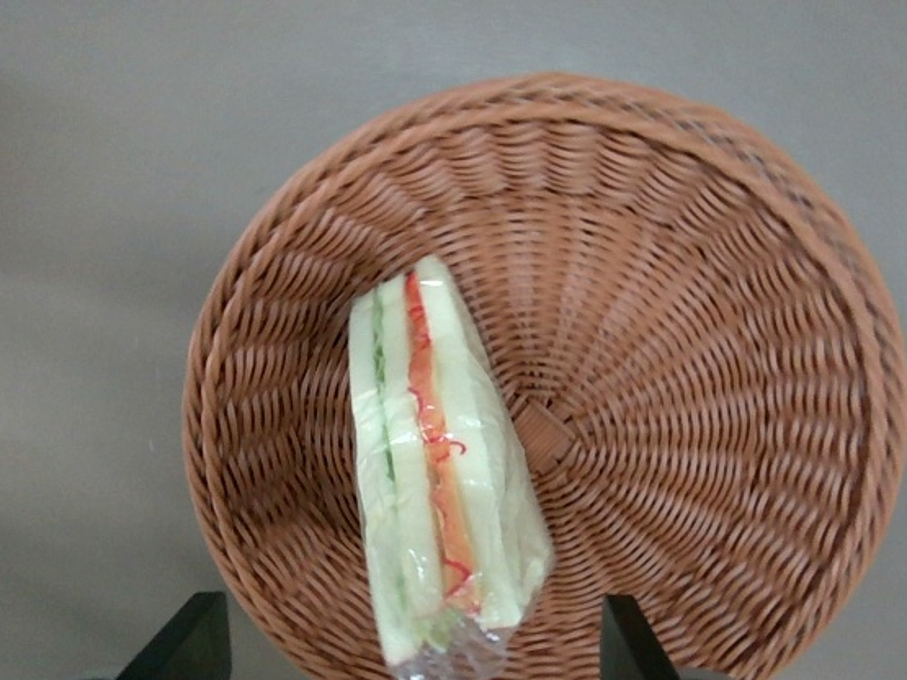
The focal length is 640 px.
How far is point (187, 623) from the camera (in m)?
0.130
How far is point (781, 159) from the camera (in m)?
0.223
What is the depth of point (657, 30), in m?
0.263
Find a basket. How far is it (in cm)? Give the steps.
Pixel: (682, 309)
Opposite edges: (204, 535), (882, 283)
Apparent span = √((882 - 204)² + (535 - 283)²) = 723 px
Real span ≈ 29.0 cm
Distance from the camera = focal length · real span / apparent span = 640 · 29.0 / 723 = 25.7 cm
